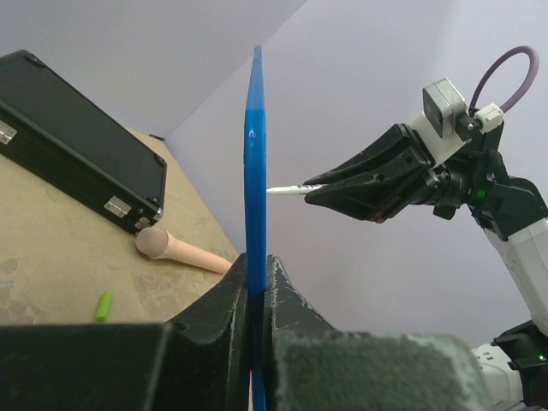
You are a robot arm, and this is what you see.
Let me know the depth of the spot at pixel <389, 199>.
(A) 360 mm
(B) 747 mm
A
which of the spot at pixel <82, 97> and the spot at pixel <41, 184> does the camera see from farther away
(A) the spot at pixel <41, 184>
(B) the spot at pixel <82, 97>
B
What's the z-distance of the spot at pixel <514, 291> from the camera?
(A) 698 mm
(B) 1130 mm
A
